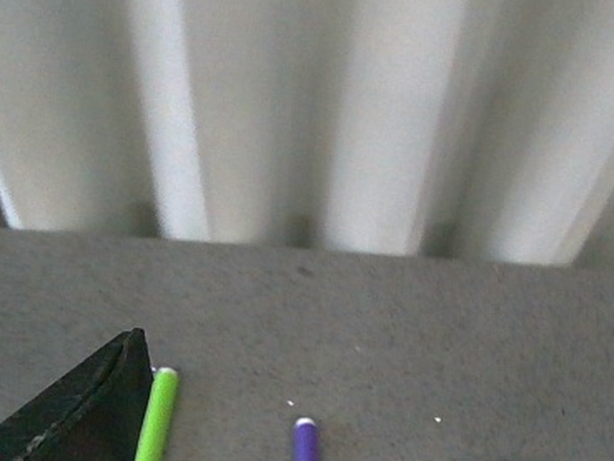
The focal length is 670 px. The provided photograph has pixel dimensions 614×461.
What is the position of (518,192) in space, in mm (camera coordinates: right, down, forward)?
(181, -33, 557)

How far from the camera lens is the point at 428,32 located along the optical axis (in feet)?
1.378

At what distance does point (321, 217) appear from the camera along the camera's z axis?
0.588 metres

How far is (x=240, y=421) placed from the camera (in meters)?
0.467

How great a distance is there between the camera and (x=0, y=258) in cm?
55.7

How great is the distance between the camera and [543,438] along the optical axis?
469mm

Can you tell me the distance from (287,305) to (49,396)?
459 millimetres

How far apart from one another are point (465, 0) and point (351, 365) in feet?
0.893

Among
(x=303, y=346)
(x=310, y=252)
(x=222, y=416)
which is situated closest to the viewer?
(x=222, y=416)

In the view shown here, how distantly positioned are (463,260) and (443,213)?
4.5 centimetres

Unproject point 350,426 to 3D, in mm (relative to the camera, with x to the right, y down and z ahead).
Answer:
(31, 138, 468)

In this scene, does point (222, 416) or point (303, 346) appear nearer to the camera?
point (222, 416)

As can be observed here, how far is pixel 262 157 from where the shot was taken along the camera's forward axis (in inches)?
20.81

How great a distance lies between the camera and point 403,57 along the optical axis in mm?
439

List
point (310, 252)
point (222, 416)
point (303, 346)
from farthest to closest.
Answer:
point (310, 252) > point (303, 346) > point (222, 416)

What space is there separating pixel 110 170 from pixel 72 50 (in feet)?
0.397

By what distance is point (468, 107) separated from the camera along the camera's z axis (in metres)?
0.490

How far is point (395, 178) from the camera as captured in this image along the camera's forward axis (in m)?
0.516

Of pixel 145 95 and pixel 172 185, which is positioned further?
pixel 172 185

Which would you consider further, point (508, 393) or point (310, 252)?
point (310, 252)

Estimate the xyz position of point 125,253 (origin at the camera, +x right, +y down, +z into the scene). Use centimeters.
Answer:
(-15.1, 1.9, 57.0)

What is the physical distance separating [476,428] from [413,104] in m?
0.236

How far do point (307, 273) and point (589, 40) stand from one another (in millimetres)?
284
